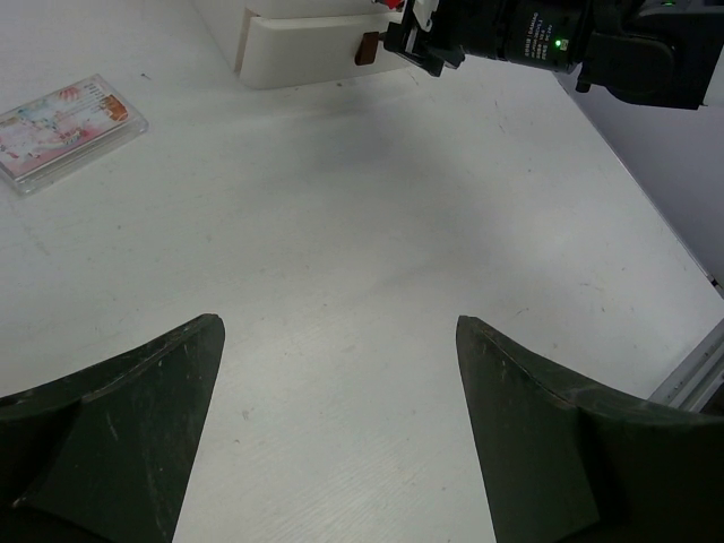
Which is the more faraway one, pixel column 106, row 39 or pixel column 467, row 154? Pixel column 467, row 154 lies farther out.
What distance is pixel column 295, row 132 from the camera at in millimeters? It's about 461 millimeters away.
Work out how far pixel column 108, row 382 is from the camera's viewpoint. (in millimeters) I'd estimate 88 millimeters.
Which object lies further away from the lens, pixel column 174, row 313 or pixel column 621, row 91? Pixel column 174, row 313 sits farther back.
Can you tell how far pixel column 582, row 438 is from the camera in millimeters? Around 67 millimeters.
What's the straight distance from pixel column 582, row 438 over to pixel column 174, row 313 in millimeters? Straight line: 329 millimeters.
Please compute the straight-line distance between pixel column 295, row 132 and pixel column 621, row 91. (in millimeters) Around 292 millimeters, point to point.
Checking: how far is pixel column 108, row 382 from pixel column 106, row 39 in millimeters? About 458 millimeters, straight-line.
